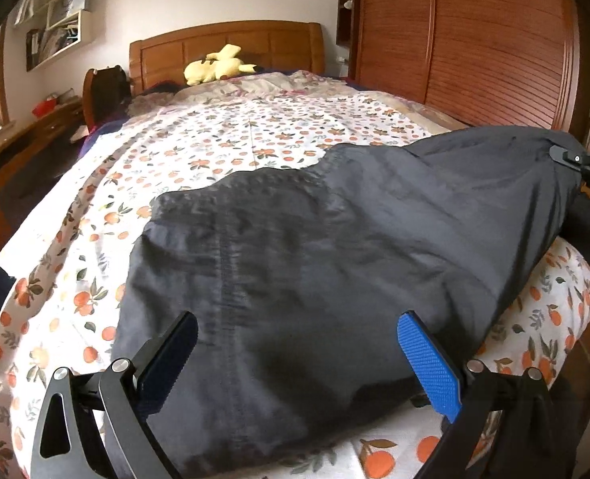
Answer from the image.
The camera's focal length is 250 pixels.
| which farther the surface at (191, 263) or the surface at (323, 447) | the surface at (191, 263) |
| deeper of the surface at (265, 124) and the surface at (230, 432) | the surface at (265, 124) |
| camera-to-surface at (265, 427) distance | 109 millimeters |
